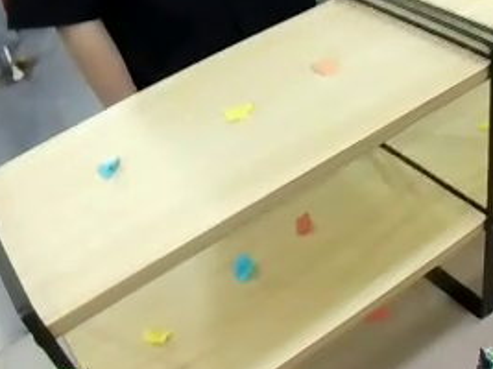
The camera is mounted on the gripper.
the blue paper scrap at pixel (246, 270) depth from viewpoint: 646 mm
